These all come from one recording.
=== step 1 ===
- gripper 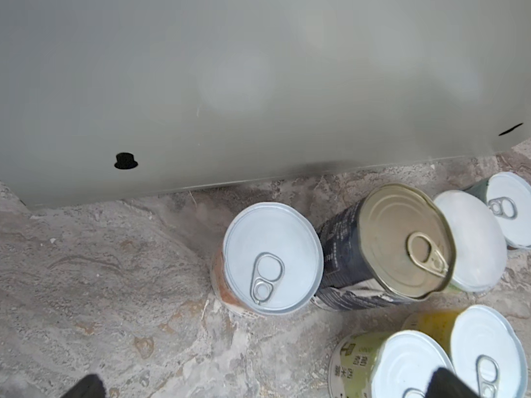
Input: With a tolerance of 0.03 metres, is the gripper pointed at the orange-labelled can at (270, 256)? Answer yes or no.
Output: No
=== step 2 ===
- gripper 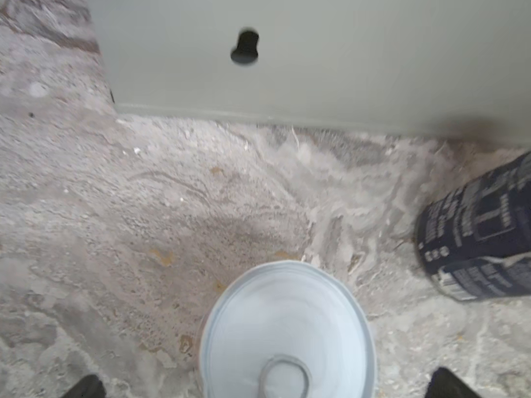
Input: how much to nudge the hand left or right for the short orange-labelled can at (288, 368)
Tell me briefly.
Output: Close to 0.011 metres right.
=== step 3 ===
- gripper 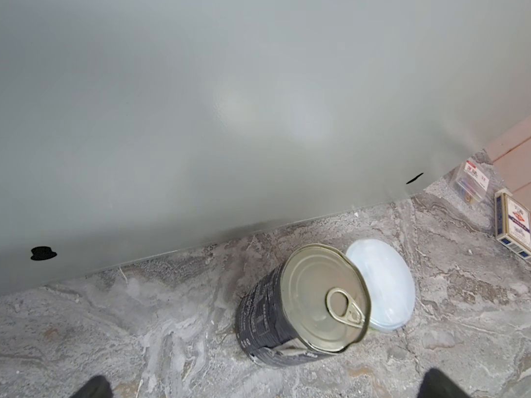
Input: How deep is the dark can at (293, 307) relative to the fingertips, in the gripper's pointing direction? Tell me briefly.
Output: That'd be 0.108 metres.
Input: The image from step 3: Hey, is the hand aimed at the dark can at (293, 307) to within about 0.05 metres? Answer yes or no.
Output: No
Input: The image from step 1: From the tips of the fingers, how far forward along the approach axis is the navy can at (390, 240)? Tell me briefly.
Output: 0.116 metres more.
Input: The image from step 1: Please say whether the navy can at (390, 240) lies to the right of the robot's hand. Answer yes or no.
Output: Yes
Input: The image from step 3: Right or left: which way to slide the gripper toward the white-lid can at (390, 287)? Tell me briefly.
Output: right
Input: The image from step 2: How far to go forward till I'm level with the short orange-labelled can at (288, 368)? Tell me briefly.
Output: Looks like 0.030 metres.
